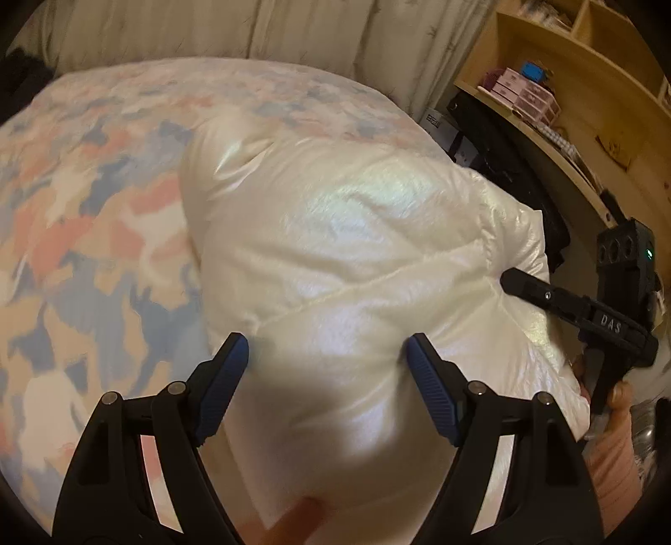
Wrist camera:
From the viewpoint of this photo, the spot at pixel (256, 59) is 106.8 centimeters away.
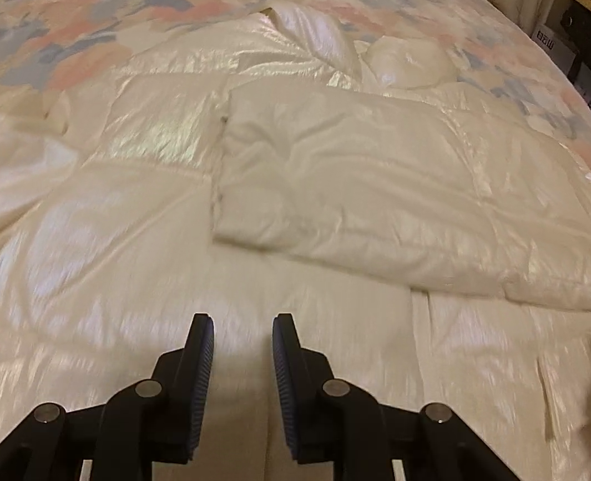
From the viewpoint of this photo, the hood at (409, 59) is 35.4 centimeters away.
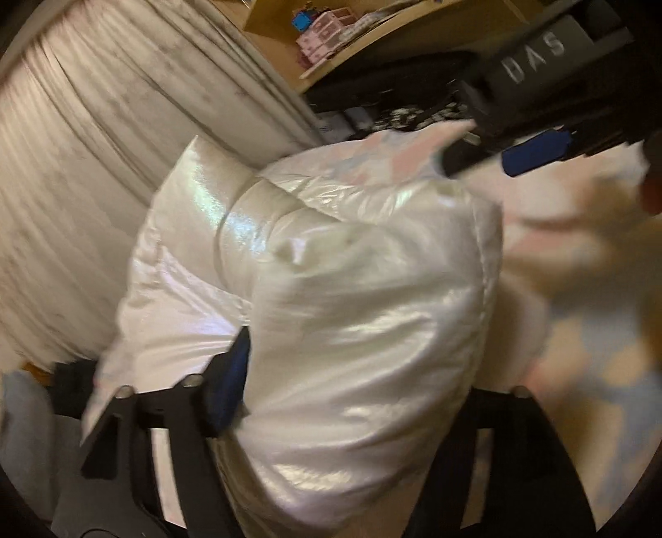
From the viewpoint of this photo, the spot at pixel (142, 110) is 110.9 centimeters away.
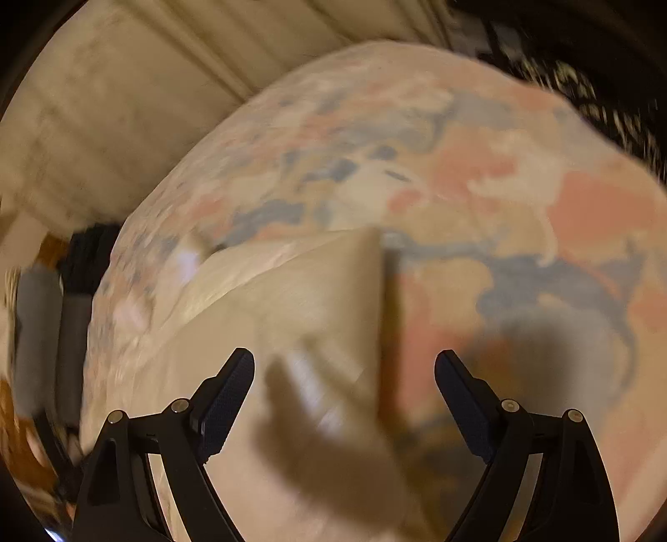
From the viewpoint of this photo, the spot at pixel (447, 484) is 11.5 centimeters away.
